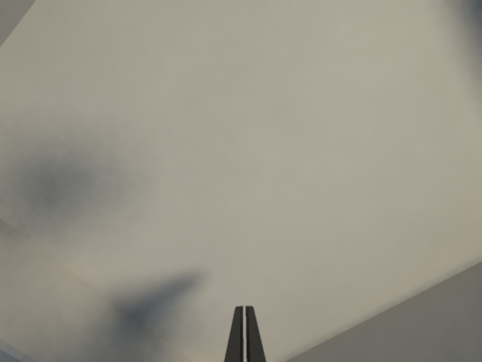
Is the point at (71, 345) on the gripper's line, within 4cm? no
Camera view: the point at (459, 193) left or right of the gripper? right
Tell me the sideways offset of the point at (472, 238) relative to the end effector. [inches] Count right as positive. 5
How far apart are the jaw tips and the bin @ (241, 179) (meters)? 0.06
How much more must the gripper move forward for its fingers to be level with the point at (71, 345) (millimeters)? 8
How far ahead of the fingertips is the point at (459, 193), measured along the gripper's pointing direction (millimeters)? 42
